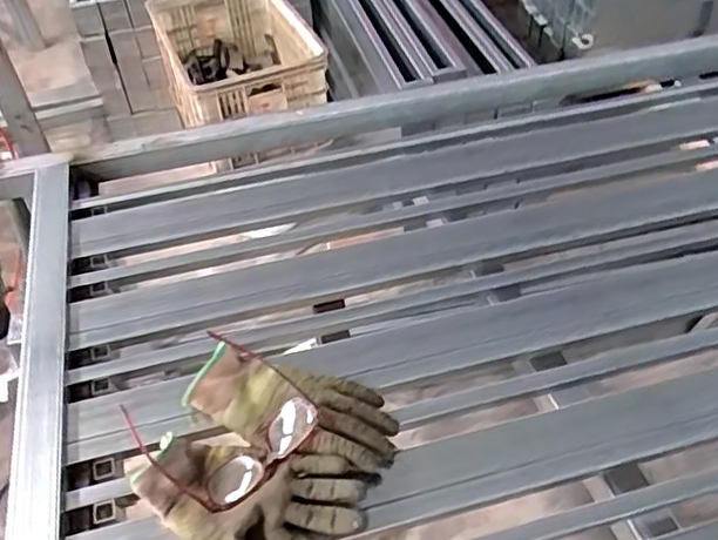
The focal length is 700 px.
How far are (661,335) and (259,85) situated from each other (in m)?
1.169

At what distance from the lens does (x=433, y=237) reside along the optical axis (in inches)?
38.63

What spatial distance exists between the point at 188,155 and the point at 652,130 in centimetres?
76.4

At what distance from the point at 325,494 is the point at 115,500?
0.232 metres

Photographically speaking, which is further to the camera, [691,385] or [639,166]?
[639,166]

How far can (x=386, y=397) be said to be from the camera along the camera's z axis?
812 millimetres

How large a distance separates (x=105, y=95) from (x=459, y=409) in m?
2.186

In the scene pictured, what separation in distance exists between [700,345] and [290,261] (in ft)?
1.743

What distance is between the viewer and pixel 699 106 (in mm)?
1176

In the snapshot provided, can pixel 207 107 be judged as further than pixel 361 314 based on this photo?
Yes

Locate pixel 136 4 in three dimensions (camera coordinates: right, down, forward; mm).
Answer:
(-664, -794, 2093)

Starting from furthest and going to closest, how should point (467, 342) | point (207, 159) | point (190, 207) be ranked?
point (207, 159) > point (190, 207) > point (467, 342)

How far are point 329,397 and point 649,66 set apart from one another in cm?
88.6

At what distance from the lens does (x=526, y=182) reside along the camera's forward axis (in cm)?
105.9

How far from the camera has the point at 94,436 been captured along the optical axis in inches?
30.88

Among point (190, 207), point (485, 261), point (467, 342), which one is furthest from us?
point (190, 207)

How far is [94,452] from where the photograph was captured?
0.772 meters

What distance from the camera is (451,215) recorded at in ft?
3.352

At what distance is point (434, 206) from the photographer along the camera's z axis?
40.91 inches

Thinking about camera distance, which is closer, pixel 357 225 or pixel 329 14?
pixel 357 225

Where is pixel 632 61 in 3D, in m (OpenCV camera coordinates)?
(0.495, -0.376, 1.265)

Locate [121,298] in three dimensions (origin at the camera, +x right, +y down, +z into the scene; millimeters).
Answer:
(-318, 38, 937)

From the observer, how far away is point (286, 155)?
121.5 centimetres
